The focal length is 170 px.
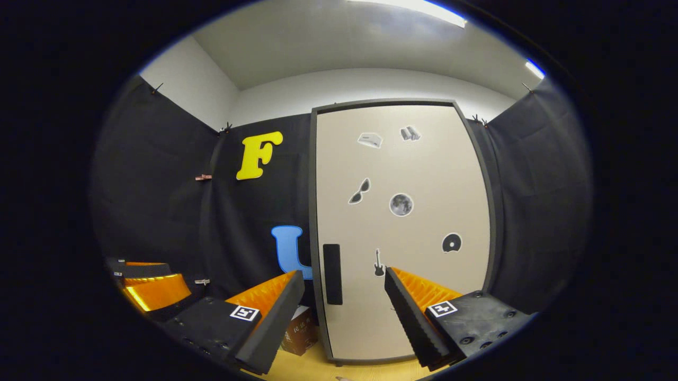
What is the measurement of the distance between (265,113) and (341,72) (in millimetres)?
760

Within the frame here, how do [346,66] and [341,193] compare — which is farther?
[346,66]

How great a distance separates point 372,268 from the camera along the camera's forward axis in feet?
0.924

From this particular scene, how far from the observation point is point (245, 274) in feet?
2.402

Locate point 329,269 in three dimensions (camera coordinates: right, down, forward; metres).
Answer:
(-0.021, 0.164, 0.296)

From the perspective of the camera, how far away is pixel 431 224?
0.905 ft

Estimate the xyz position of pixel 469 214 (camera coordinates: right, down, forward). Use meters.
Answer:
(0.257, 0.046, 0.266)

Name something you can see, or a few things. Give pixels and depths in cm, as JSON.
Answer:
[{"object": "closed cabinet door", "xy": [402, 227], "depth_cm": 28.6}]

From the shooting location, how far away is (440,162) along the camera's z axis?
0.296m

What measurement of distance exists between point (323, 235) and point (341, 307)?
0.181 meters

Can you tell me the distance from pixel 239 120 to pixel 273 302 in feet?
4.643

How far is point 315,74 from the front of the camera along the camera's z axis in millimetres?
1121

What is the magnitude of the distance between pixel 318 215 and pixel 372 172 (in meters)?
0.141

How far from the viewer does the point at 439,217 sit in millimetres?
276

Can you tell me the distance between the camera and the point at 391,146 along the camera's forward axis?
32.4 centimetres

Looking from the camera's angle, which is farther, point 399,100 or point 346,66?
point 346,66

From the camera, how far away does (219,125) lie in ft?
3.167

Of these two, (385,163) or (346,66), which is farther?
(346,66)
